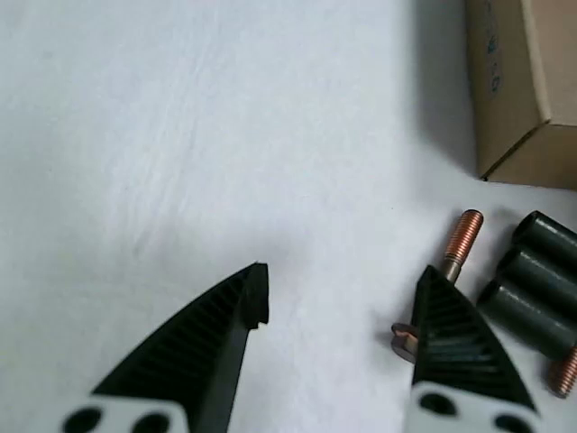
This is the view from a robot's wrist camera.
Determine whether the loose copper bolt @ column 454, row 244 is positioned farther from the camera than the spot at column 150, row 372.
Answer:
yes
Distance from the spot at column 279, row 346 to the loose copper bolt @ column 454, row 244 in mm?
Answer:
about 93 millimetres
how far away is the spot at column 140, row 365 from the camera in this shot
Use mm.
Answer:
about 88 millimetres
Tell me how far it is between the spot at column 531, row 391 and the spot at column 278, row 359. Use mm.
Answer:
about 108 millimetres
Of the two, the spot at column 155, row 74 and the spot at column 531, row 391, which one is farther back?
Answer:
the spot at column 155, row 74
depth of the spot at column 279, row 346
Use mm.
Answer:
about 175 millimetres
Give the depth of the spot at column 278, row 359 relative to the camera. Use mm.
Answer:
about 173 millimetres
